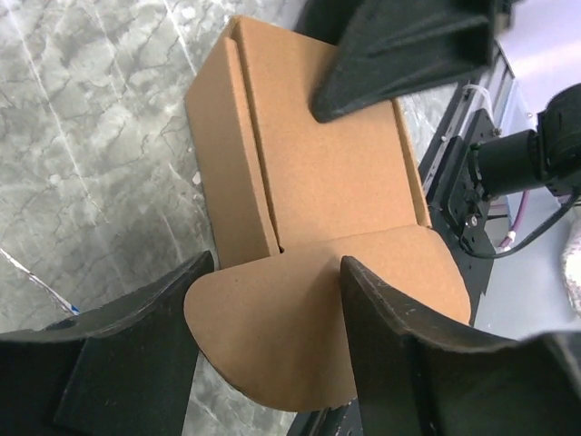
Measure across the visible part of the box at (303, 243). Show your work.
True span ≈ 15.3 cm
Edges: (226, 29), (352, 378)
Span in pixels = √((352 − 226)² + (378 − 29)²) = 371 px
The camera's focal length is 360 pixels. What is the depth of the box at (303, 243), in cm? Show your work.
Depth = focal length × true span / span in pixels = 360 × 15.3 / 371 = 14.8 cm
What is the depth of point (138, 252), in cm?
16.3
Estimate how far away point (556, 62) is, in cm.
54.0
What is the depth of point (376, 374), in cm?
8.4
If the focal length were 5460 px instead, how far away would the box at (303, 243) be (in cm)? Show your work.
Depth = focal length × true span / span in pixels = 5460 × 15.3 / 371 = 225.2 cm
